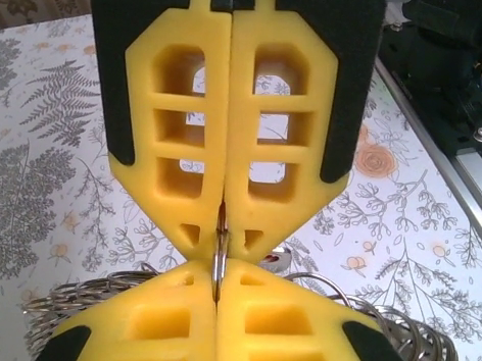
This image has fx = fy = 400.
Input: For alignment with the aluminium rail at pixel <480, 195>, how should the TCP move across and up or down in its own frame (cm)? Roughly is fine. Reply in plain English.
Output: Aligning the claw with the aluminium rail at pixel <480, 195> in the gripper's frame takes 24 cm to the right and 13 cm down.
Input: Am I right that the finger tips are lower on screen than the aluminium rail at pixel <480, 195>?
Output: Yes.
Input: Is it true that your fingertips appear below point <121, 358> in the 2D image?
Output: No.
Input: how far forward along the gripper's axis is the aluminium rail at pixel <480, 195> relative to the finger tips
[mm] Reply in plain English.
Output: Depth-wise, along the approach, the aluminium rail at pixel <480, 195> lies in front of the fingers by 218 mm.
